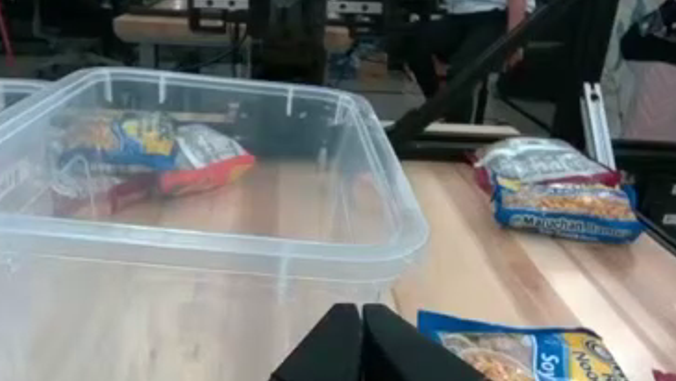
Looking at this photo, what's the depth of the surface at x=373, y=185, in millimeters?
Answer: about 282 mm
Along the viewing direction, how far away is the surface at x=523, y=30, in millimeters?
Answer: about 767 mm
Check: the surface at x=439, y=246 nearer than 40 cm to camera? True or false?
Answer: false
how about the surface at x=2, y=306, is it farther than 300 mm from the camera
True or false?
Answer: false
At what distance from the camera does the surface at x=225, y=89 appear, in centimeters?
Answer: about 42.5 cm
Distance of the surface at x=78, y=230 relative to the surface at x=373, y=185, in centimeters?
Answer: about 13.4 cm
